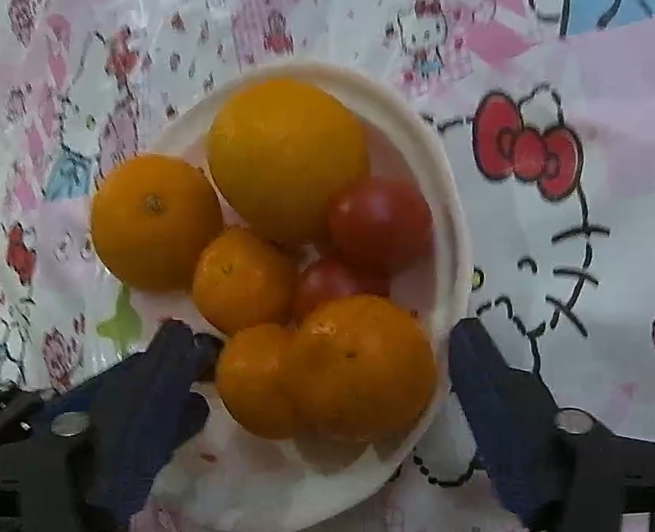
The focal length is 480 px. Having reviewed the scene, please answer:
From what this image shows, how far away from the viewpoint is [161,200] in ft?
0.639

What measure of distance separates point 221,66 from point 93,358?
6.88 inches

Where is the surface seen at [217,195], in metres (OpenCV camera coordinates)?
(-0.052, -0.033, 0.222)

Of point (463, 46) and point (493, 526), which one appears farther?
point (463, 46)

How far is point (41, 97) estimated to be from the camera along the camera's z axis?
32.2 centimetres

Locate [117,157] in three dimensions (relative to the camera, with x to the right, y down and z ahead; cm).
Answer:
(-12.7, -6.3, 26.8)

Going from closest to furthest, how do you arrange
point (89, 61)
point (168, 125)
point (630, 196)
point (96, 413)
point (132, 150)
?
point (96, 413) → point (630, 196) → point (168, 125) → point (132, 150) → point (89, 61)

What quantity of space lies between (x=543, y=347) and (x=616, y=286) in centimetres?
2.8

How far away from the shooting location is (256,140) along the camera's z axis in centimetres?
15.8

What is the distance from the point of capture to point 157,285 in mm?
210

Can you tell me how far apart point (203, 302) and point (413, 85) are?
0.119 meters

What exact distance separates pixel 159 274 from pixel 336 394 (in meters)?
0.111

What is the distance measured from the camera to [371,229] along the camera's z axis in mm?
148

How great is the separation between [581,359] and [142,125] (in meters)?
0.251

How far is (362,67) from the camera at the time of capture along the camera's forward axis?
192mm

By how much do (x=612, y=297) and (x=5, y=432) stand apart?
216 mm

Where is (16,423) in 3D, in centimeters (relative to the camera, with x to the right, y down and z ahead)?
(-12.3, 6.7, 15.8)

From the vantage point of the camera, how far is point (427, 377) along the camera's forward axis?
12.8cm

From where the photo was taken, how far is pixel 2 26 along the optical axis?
35.2cm

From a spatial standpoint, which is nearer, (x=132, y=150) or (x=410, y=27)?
(x=410, y=27)

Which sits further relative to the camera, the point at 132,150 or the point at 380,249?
the point at 132,150

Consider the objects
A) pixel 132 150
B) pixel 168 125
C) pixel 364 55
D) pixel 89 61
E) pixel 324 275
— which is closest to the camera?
pixel 324 275

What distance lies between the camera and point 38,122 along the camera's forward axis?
1.039 ft
